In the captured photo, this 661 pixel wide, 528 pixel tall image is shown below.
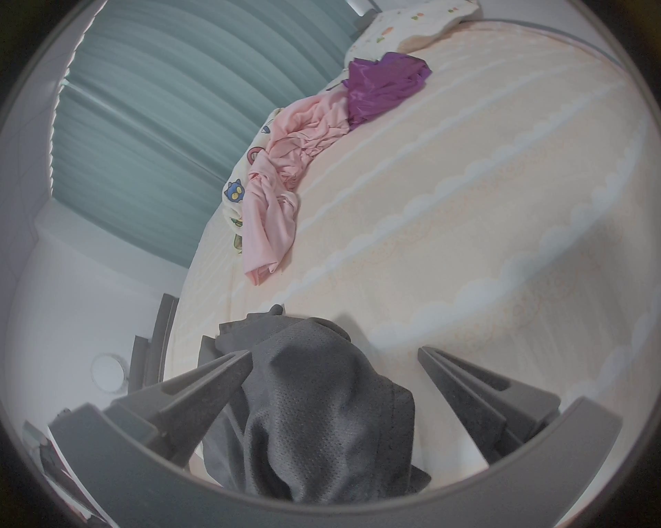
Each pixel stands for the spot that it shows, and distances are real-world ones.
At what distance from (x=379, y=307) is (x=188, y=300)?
845mm

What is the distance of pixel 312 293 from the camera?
16.5cm

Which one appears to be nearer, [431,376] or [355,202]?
[431,376]

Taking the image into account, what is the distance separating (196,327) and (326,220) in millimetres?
490

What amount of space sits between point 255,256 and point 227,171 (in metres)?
1.62

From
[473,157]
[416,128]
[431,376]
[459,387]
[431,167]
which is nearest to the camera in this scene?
[459,387]

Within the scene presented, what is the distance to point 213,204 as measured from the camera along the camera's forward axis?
1553 millimetres

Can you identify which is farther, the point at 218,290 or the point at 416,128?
the point at 218,290

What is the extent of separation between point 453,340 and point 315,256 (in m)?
0.14

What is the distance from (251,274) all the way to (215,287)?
0.26m

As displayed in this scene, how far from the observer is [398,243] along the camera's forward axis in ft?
0.41

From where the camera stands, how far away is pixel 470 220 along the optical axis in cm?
9.5

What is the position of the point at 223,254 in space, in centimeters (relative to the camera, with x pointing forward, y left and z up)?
(46.0, 30.2, 2.8)

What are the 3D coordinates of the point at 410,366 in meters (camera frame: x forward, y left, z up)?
(0.089, -0.046, -0.058)

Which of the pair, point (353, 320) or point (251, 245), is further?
point (251, 245)

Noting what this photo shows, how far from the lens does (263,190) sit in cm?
24.6

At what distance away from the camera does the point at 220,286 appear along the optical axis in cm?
37.1

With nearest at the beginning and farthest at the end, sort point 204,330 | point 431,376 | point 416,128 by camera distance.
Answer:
point 431,376
point 416,128
point 204,330

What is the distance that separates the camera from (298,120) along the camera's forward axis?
24.8 centimetres

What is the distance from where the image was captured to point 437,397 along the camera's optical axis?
7.2 centimetres

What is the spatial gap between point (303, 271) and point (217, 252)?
19.03 inches

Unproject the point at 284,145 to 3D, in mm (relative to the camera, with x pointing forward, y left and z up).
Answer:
(270, 78, 207)

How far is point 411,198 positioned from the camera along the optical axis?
0.13 metres
